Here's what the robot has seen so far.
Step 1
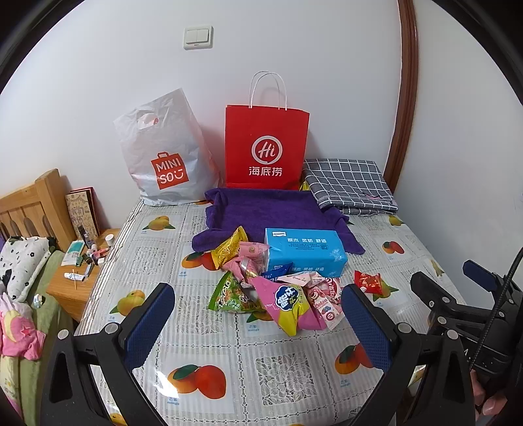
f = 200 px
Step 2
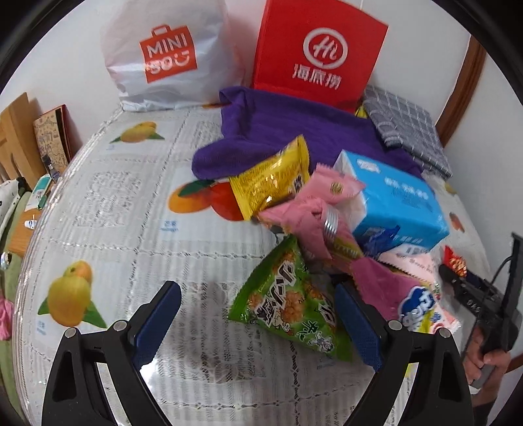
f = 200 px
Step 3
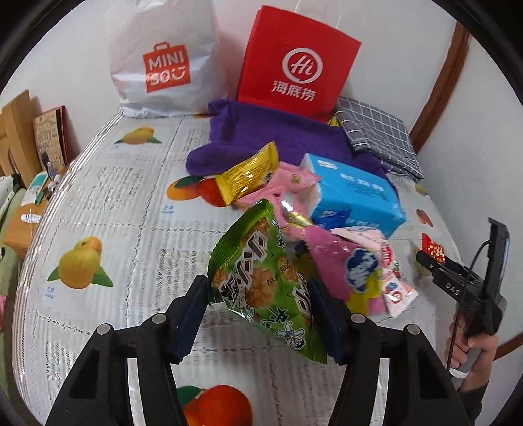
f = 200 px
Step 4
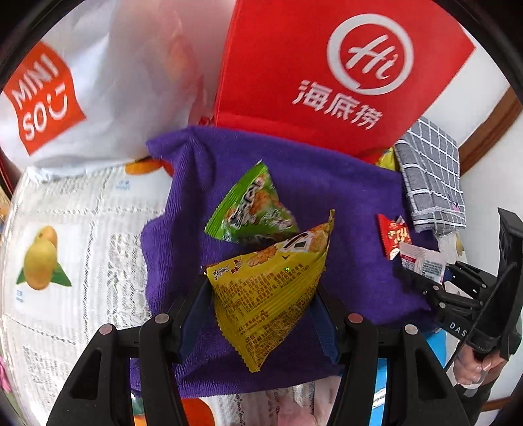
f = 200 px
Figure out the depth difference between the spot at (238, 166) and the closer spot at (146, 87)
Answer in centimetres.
Around 8.3cm
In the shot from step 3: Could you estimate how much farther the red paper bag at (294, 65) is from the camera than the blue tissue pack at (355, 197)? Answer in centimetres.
Around 9.2cm
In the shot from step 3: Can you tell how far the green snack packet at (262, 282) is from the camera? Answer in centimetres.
Around 8.8cm
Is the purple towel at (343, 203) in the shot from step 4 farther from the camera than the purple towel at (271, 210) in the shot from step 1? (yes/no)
No
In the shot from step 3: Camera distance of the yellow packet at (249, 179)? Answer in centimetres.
Around 22.1cm
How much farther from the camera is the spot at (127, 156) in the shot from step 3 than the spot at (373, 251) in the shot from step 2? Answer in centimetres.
11.0cm
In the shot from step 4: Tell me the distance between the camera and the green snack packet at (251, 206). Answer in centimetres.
Around 14.0cm
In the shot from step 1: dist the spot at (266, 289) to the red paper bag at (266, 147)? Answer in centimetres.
Around 38.4cm
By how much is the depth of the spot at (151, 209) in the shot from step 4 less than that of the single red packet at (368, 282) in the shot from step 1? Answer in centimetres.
19.0cm
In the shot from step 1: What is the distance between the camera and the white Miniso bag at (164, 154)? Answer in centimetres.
Around 45.1cm
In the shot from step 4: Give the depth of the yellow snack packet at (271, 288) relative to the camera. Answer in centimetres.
Around 8.7cm
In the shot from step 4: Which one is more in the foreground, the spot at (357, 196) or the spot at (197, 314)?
The spot at (197, 314)
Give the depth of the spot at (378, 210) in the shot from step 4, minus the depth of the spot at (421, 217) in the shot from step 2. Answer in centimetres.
7.4cm
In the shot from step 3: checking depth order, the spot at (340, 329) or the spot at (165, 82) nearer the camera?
The spot at (340, 329)
